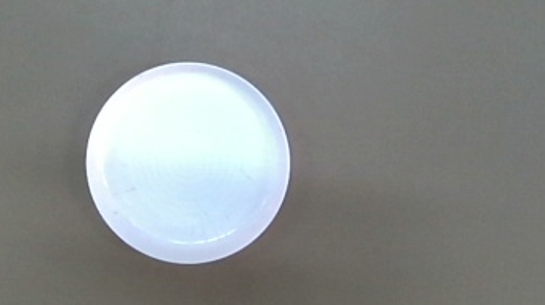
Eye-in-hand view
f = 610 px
Question: Would the white plate at 186,148 go between two walls 10 inches apart?
Answer: yes

